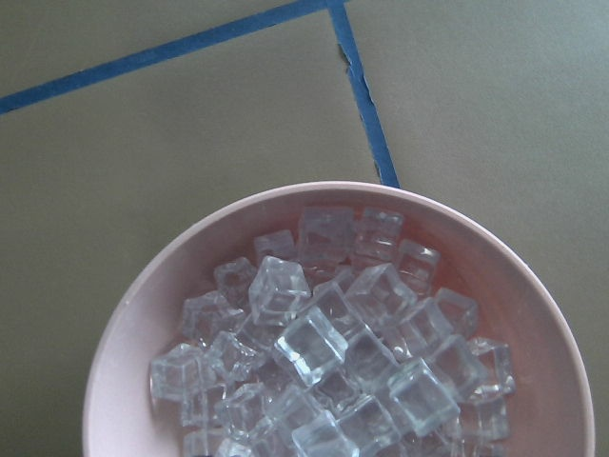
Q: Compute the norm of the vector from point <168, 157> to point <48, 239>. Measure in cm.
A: about 8.8 centimeters
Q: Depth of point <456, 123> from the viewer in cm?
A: about 26.0 centimeters
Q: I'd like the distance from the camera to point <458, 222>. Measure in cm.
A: about 19.3 centimeters
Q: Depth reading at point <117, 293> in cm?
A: about 26.3 centimeters
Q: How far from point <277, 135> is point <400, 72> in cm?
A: about 8.1 centimeters
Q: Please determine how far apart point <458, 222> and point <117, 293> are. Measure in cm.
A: about 19.7 centimeters
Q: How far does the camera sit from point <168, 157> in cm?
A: about 26.2 centimeters
